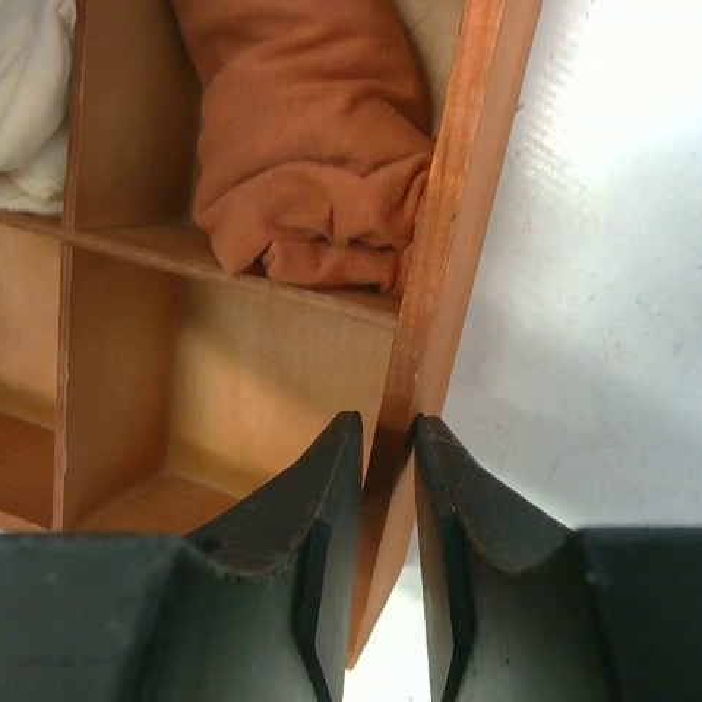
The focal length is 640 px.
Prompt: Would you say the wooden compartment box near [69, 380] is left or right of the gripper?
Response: I'd say left.

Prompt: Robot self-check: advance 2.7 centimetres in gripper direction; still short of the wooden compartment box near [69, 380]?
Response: no

